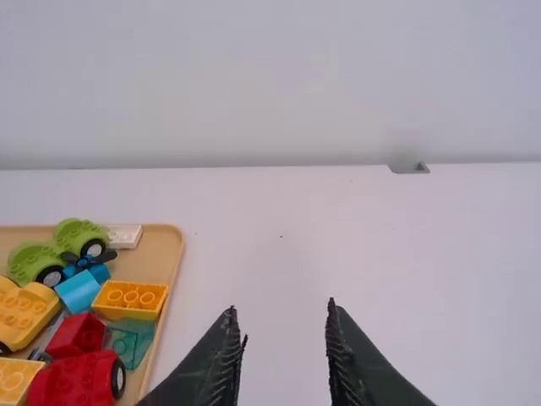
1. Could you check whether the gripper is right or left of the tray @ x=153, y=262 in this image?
right
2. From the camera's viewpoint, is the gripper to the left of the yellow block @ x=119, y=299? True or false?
False.
